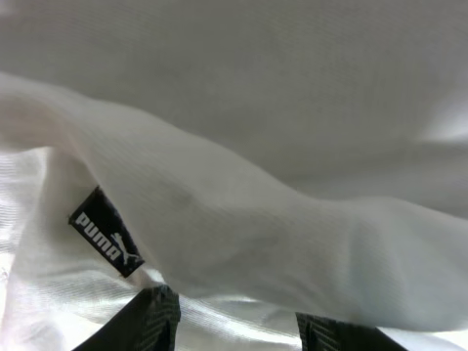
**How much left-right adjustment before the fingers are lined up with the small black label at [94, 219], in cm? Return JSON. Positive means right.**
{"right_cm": -3.4}

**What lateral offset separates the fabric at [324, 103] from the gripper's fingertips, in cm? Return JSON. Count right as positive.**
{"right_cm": 2.0}

